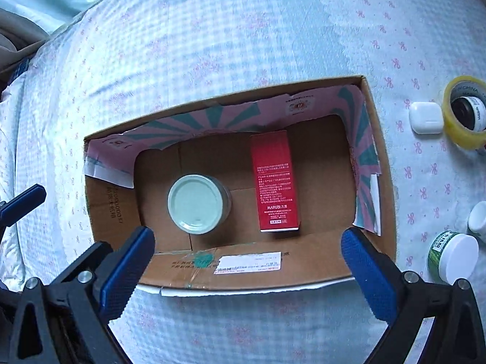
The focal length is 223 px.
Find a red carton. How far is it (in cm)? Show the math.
Pixel: (275, 179)
Edge pixels: (268, 132), (280, 230)
Span in pixels = √((280 − 268)² + (230 − 132)²) = 99 px
Physical span ≈ 10.5 cm
Distance from the camera = focal length × physical span / span in pixels = 223 × 10.5 / 99 = 23.7 cm
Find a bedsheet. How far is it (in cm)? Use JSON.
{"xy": [209, 28], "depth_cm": 29.9}
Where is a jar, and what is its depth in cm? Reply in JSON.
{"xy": [198, 203], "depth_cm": 24.7}
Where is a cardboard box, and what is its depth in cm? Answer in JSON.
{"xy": [370, 169], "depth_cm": 17.8}
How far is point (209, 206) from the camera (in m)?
0.244
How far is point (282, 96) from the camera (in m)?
0.182
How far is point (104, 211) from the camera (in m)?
0.235
